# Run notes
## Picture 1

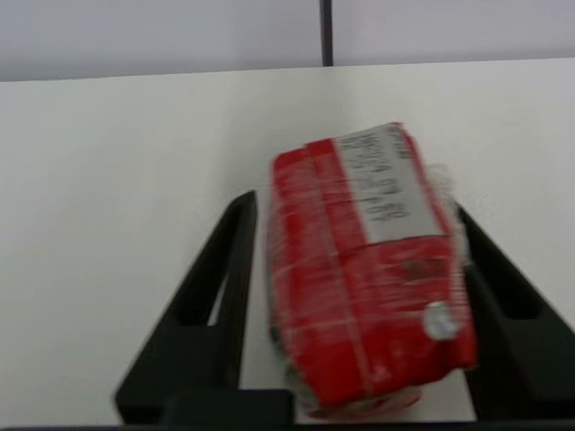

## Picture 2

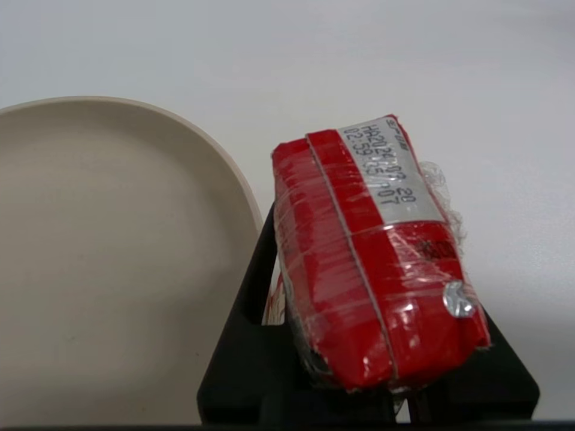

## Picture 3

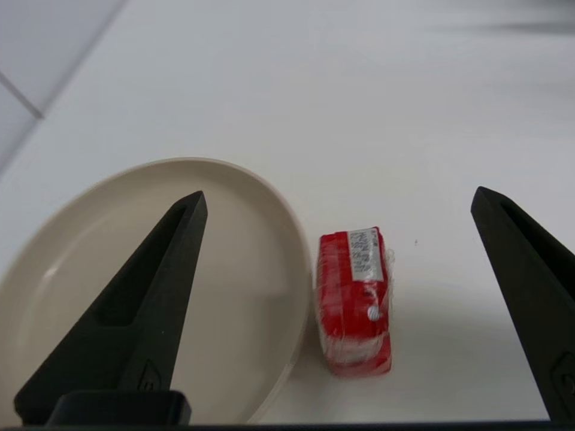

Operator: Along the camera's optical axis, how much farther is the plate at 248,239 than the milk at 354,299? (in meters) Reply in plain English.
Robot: About 0.115 m.
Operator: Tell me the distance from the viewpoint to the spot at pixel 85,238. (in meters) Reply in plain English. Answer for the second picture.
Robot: Maybe 0.207 m.
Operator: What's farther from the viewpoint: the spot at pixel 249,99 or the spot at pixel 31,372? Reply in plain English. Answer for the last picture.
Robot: That would be the spot at pixel 249,99.
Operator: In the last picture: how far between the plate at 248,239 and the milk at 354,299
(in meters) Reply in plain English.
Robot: That's roughly 0.130 m.
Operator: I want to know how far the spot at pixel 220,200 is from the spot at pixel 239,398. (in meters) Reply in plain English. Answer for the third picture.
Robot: I'd say 0.148 m.
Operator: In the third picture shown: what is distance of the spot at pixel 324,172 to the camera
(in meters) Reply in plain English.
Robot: Roughly 0.308 m from the viewpoint.
